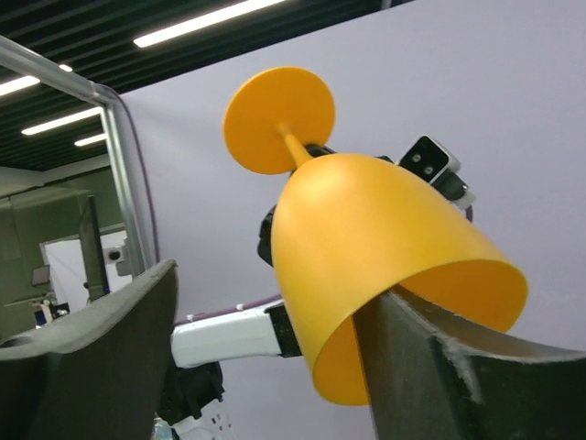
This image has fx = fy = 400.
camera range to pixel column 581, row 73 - 73.6 cm
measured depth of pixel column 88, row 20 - 223.5 cm
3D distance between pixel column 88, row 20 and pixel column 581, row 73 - 245.3 cm
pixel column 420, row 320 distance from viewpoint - 8.9 cm
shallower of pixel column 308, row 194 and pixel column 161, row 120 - pixel column 308, row 194
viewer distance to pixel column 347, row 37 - 78.8 cm
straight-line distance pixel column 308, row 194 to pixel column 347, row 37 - 72.4 cm
